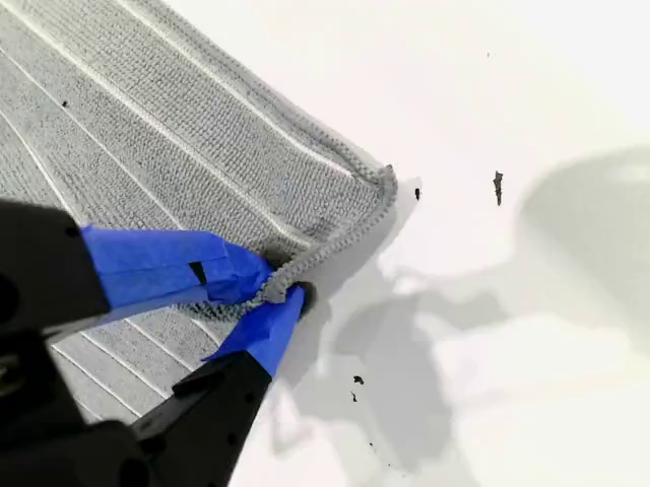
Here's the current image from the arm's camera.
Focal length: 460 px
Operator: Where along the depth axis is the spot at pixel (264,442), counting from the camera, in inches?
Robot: 9 inches
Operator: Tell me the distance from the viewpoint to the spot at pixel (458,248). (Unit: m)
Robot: 0.14 metres
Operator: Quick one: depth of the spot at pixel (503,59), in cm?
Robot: 12 centimetres
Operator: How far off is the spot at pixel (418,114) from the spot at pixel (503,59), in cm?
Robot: 3 centimetres
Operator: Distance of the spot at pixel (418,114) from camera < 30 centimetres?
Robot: yes
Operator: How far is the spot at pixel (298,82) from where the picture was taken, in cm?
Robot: 15 centimetres
